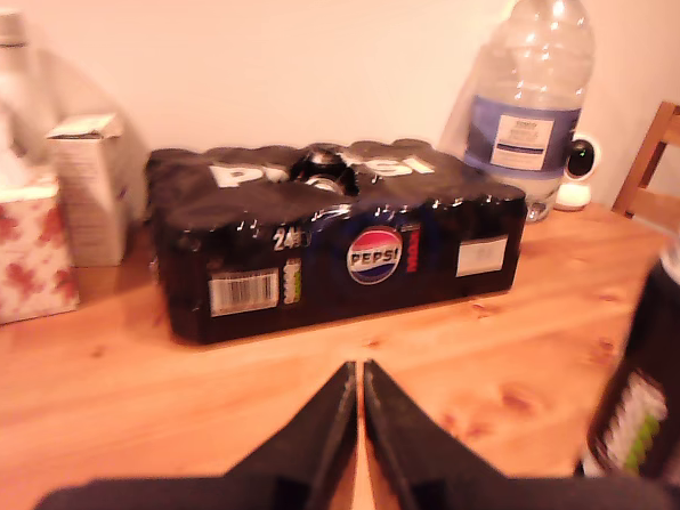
<question>Is the shrink-wrapped Pepsi Max multipack seen at 336,241 or the spot at pixel 273,462 the nearer one?</question>
<answer>the spot at pixel 273,462</answer>
<question>Is the spot at pixel 135,492 or the spot at pixel 276,205 the nearer one?</question>
<answer>the spot at pixel 135,492</answer>
<question>Is the spot at pixel 542,270 or the spot at pixel 248,430 the nearer one?</question>
<answer>the spot at pixel 248,430</answer>
<question>Is the spot at pixel 178,277 or the spot at pixel 650,342 the nearer one?</question>
<answer>the spot at pixel 650,342</answer>
<question>If you stretched a string from the spot at pixel 248,430 straight to the shrink-wrapped Pepsi Max multipack seen at 336,241, how long would it be? Report lengths in cm.</question>
<answer>19 cm</answer>
<question>Please estimate how far the spot at pixel 276,205 lies from the spot at pixel 178,277. Report lengths in cm.</question>
<answer>11 cm</answer>
